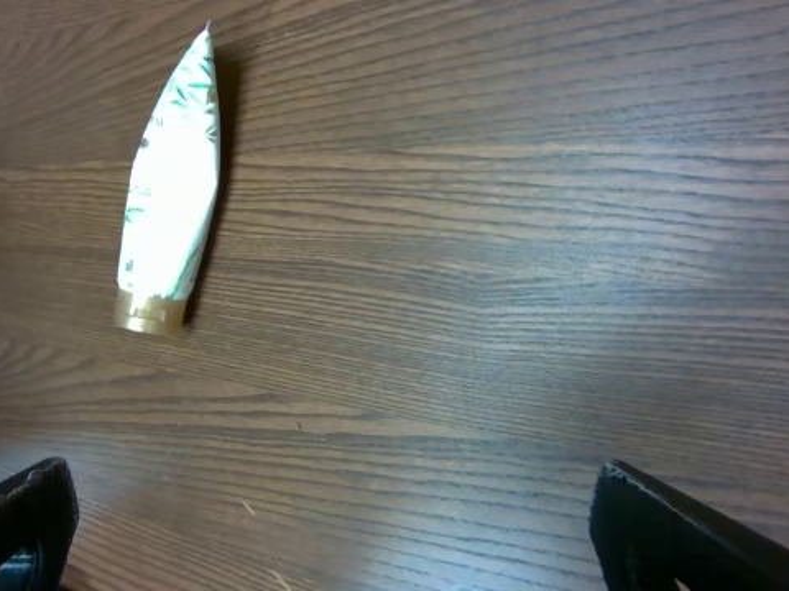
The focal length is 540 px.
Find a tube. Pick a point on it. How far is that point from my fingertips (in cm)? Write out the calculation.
Where the fingertips would meet: pixel (329, 488), depth ≈ 9.5 cm
Tube: pixel (173, 187), depth ≈ 36.1 cm
Forward = object depth - fingertip depth = 36.1 - 9.5 = 26.6 cm
Right of the fingertips ≈ -10.6 cm
Down from the fingertips ≈ -10.6 cm
Straight-line distance = √(forward² + right² + down²) = √(26.6² + (-10.6)² + (-10.6)²) = 30.5 cm
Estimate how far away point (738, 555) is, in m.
0.062
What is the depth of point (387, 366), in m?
0.328
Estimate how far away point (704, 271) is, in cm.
25.5
